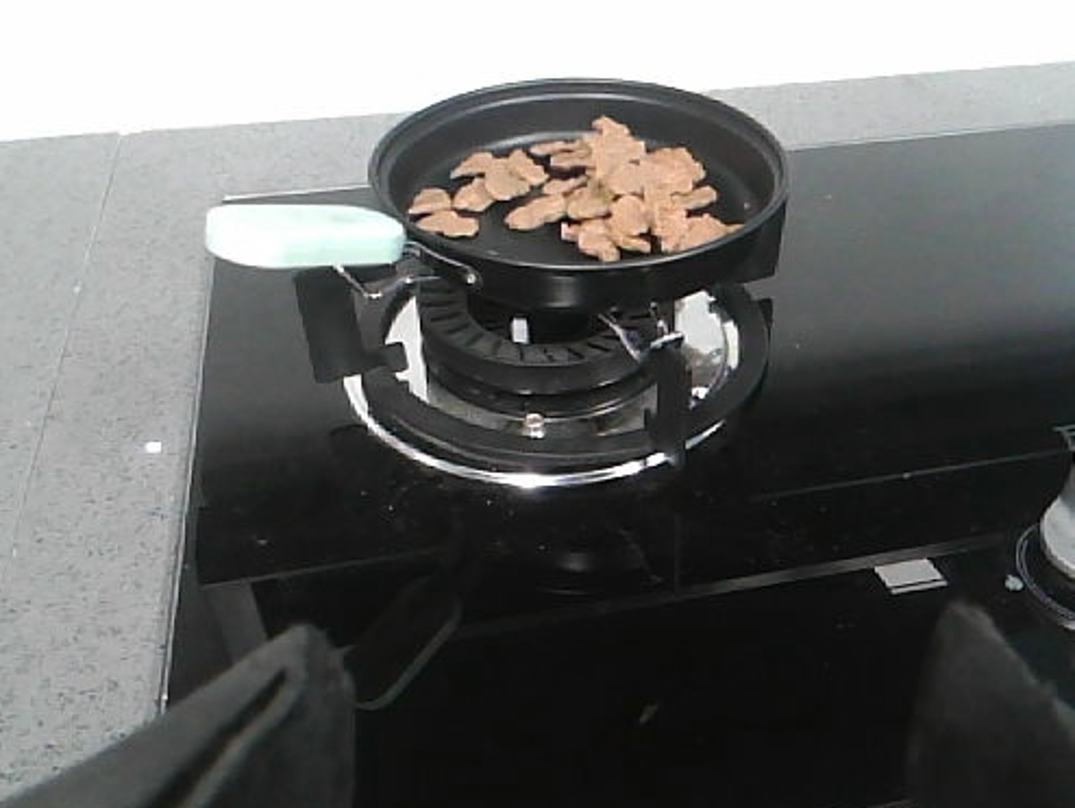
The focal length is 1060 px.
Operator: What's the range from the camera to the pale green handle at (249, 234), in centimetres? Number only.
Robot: 31.4
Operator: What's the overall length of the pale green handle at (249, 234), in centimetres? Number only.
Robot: 6.2
